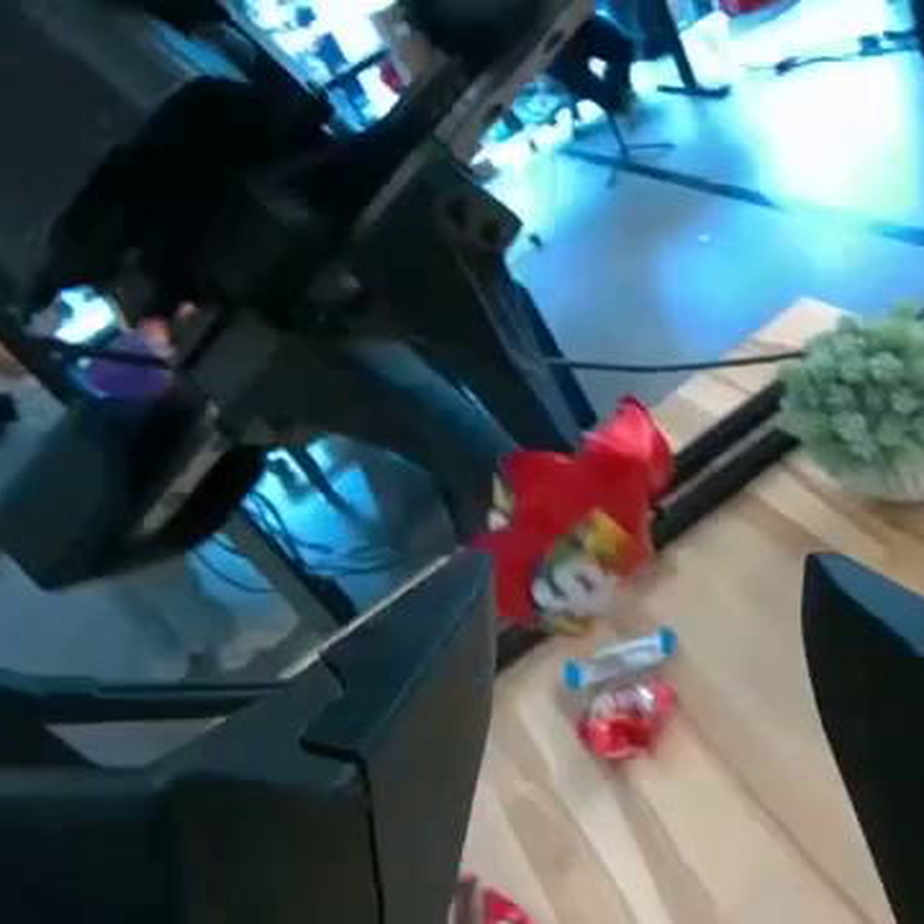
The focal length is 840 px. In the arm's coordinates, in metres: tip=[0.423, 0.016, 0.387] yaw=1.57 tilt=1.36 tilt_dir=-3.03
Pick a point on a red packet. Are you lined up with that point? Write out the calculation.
Red packet: at (571, 540)
Going straight down, the gripper lands: below the image
Offset right in the image ≈ -0.026 m
Offset up in the image ≈ 0.047 m
Image right, in the arm's axes = (cos(yaw), sin(yaw)) = (cos(1.57), sin(1.57)) = (0.001, 1.000)
Image up, in the arm's axes = (-sin(yaw), cos(yaw)) = (-1.000, 0.001)
Move = offset right · image right + offset up · image up = -0.026 · (0.001, 1.000) + 0.047 · (-1.000, 0.001) = (-0.047, -0.026) m
Goal = tip + move = (0.423, 0.016) + (-0.047, -0.026) = (0.376, -0.010) m
Length of the move = √((-0.047)² + (-0.026)²) = 0.054 m
Lined up (within 0.02 m)? 0.054 ≥ 0.02, so no
